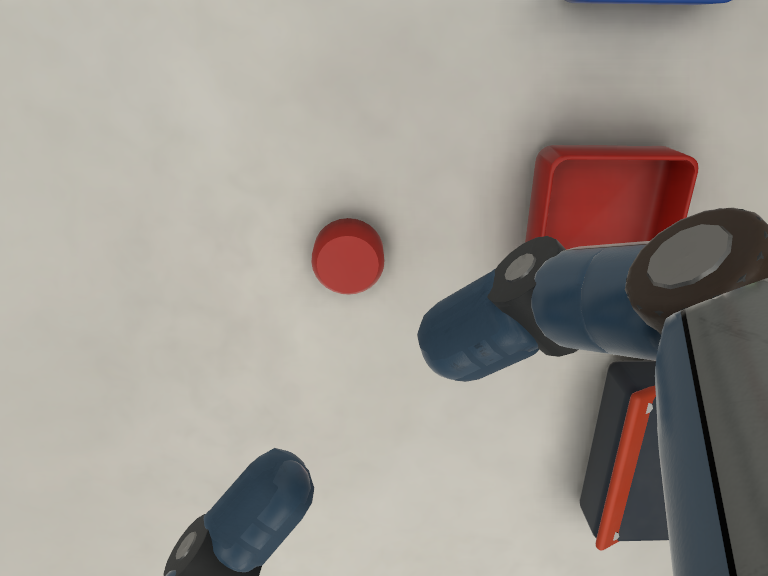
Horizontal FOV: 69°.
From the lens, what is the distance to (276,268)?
389 millimetres

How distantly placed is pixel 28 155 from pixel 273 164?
0.498ft

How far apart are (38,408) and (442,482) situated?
0.326m

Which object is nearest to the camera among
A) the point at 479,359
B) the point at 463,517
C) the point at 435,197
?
the point at 479,359

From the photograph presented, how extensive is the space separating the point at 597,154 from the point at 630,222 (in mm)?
74

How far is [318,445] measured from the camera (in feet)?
1.495

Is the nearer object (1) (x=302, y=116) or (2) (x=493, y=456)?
(1) (x=302, y=116)

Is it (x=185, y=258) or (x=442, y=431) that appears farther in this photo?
(x=442, y=431)

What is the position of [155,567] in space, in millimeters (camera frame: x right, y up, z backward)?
(-206, -252, -508)

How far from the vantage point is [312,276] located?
0.393 metres

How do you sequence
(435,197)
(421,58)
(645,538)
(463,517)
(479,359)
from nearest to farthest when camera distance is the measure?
1. (479,359)
2. (421,58)
3. (435,197)
4. (645,538)
5. (463,517)

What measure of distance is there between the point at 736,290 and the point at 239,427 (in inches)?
16.47

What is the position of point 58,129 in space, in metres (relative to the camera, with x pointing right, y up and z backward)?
(-0.200, 0.097, -0.345)

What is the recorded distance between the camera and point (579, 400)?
446mm

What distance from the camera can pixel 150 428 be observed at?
1.452 ft

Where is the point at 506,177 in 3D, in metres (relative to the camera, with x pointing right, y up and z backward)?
(0.080, 0.072, -0.368)

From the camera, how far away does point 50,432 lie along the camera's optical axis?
1.446 feet

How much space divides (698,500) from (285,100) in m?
0.328

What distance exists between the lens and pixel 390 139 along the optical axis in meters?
0.355

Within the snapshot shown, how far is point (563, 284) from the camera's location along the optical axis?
4.26 inches

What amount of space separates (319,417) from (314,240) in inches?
5.84

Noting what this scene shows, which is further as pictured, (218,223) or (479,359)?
(218,223)

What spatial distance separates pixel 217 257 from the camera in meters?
0.384
